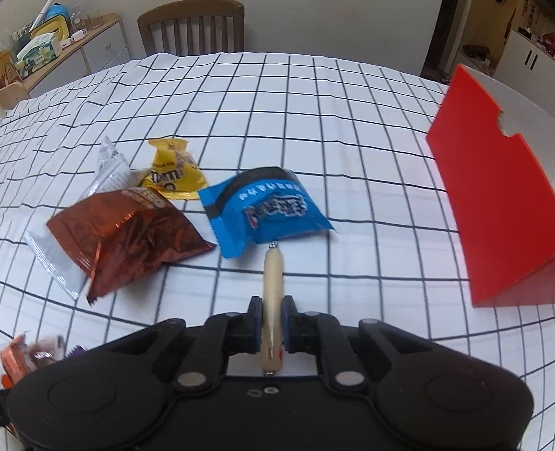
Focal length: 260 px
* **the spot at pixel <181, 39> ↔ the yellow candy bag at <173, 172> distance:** 989 mm
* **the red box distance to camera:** 153 mm
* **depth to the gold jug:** not in frame
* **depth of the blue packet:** 168 mm
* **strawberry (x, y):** no strawberry visible
